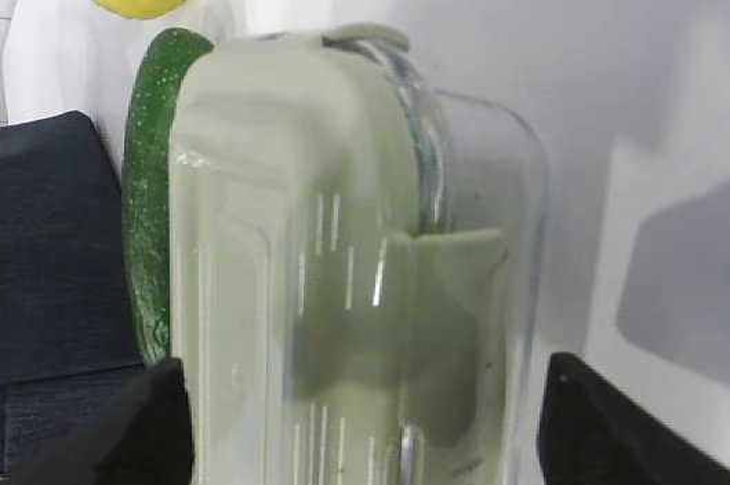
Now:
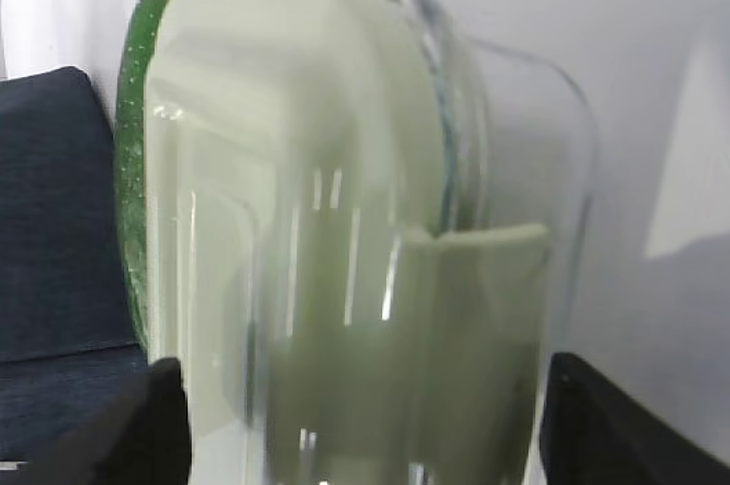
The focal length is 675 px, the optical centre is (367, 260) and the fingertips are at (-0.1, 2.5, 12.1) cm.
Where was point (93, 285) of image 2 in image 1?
[100, 310]
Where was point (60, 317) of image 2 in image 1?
[69, 340]
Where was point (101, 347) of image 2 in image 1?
[108, 368]
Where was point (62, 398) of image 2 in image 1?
[72, 416]
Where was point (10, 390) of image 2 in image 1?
[22, 408]
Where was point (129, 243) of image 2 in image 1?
[135, 267]
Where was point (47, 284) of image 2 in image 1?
[57, 310]
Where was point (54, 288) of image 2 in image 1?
[64, 314]
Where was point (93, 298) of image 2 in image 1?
[100, 322]
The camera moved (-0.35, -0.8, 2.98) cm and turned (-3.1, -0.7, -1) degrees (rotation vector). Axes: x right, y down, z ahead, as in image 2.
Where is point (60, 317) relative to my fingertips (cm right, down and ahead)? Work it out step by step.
Same point in image 1: (69, 340)
Lens distortion: small
Corrected for the turn = (69, 340) rotated by (3.1, 0.7, 1) degrees = (79, 298)
Parallax in x = 79 - 60 = 19 px
Pixels from centre = 79 - 367 = -288 px
Depth = (focal length * move right - pixels from centre * move ahead) / parallax = (675 * (-0.35) - (-288) * 2.98) / 19 = (-236.25 - (-858.24)) / 19 = 621.99 / 19 = 32.7 cm
Right of the camera = (x - centre x) * depth / focal length = (60 - 367) * 32.7 / 675 = -14.9 cm
Down from the camera = (y - centre y) * depth / focal length = (317 - 260) * 32.7 / 675 = 2.8 cm
From the fingertips = (right, down, depth) - fingertips = (-14.9, 2.8, 32.7) - (-0.1, 2.5, 12.1) = (-14.8, 0.3, 20.6) cm
Would the fingertips close on that exact spot? no
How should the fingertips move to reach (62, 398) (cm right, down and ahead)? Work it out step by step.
Same point in image 1: (72, 416)
Lens distortion: small
Corrected for the turn = (72, 416) rotated by (3.1, 0.7, 1) degrees = (83, 372)
Parallax in y = 372 - 398 = -26 px
Pixels from centre = 372 - 260 = 112 px
Depth = (focal length * move down - pixels from centre * move ahead) / parallax = (675 * (-0.8) - 112 * 2.98) / (-26) = (-540 - 333.76) / (-26) = -873.76 / (-26) = 33.6 cm
Right of the camera ≈ -15.0 cm
Down from the camera ≈ 6.8 cm
From the fingertips = (right, down, depth) - fingertips = (-15.0, 6.8, 33.6) - (-0.1, 2.5, 12.1) = (-14.9, 4.3, 21.5) cm
Would the fingertips close on that exact spot? no
